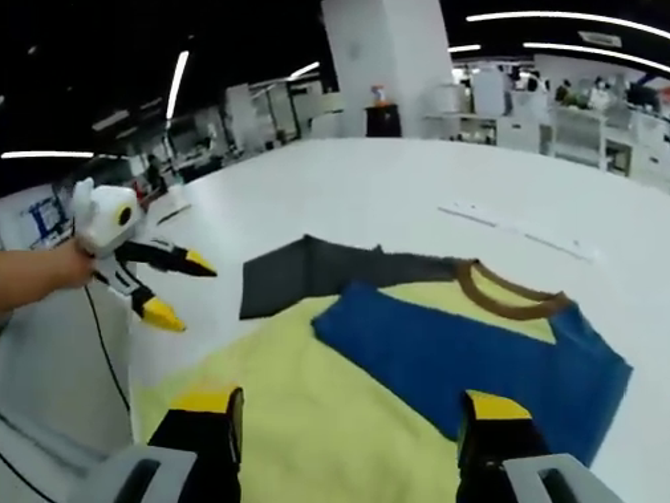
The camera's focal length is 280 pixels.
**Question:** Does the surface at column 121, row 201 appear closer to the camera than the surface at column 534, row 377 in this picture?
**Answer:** No

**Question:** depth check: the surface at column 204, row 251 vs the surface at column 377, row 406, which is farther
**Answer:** Looks like the surface at column 204, row 251.

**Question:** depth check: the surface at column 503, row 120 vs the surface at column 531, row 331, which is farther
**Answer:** That's the surface at column 503, row 120.

